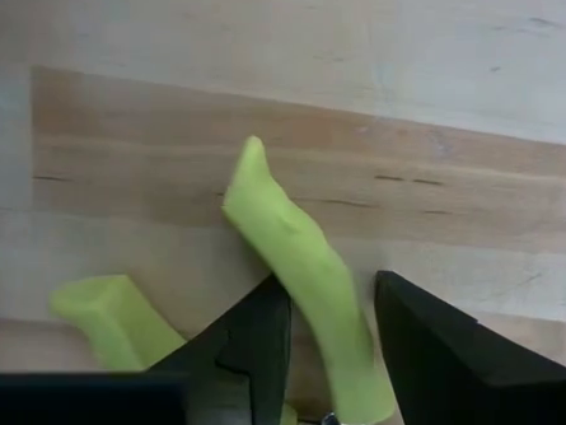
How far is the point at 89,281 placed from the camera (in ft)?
0.37

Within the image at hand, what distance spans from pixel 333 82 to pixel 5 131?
0.272ft

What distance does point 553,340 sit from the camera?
111mm

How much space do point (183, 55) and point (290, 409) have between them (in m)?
0.10

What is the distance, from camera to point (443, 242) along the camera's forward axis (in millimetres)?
106

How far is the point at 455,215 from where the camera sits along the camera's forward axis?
103 millimetres

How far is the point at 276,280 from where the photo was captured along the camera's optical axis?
0.10m

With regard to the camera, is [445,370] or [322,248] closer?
[445,370]

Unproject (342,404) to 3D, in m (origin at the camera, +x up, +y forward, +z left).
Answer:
(-0.049, 0.105, -0.015)

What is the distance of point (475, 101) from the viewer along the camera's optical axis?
0.313 feet

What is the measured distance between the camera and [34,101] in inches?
4.04

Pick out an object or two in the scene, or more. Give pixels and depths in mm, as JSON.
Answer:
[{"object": "bright green stick", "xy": [293, 237], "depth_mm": 94}]

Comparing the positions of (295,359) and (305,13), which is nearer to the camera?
(305,13)

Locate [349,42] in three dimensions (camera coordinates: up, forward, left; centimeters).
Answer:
(3.9, 9.4, -1.5)

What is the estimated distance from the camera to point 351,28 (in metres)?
0.09

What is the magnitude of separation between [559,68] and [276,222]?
7.4 centimetres

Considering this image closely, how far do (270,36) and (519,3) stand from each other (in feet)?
0.18

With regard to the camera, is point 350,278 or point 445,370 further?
point 350,278
